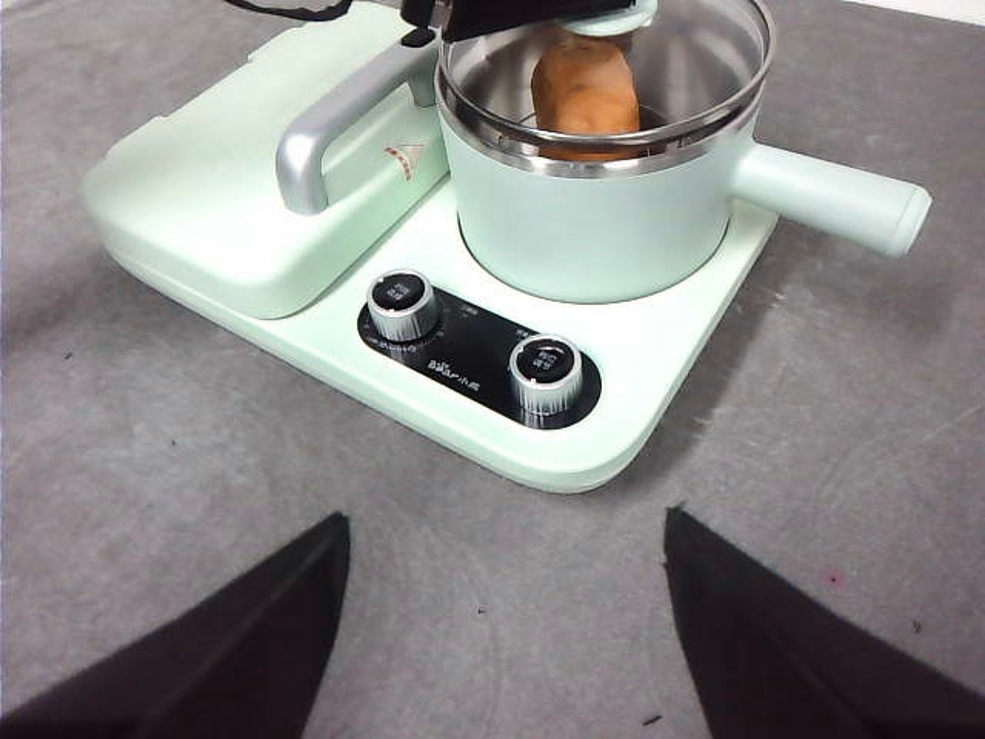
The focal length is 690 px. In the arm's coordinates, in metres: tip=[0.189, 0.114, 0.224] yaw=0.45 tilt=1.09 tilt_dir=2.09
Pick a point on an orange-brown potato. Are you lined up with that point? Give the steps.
Orange-brown potato: at (584, 90)
Where the gripper would land, going straight down: below the picture
Offset right in the picture ≈ 0.030 m
Offset up in the picture ≈ 0.258 m
Picture right, in the arm's axes = (cos(yaw), sin(yaw)) = (cos(0.45), sin(0.45)) = (0.900, 0.435)
Picture up, in the arm's axes = (-sin(yaw), cos(yaw)) = (-0.435, 0.900)
Move = offset right * picture right + offset up * picture up = 0.030 * (0.900, 0.435) + 0.258 * (-0.435, 0.900) = (-0.085, 0.245) m
New position = tip + move = (0.189, 0.114) + (-0.085, 0.245) = (0.104, 0.359) m
Distance to move = sqrt((-0.085)^2 + 0.245^2) = 0.259 m
Lined up (within 0.02 m)? 0.259 >= 0.02, so no
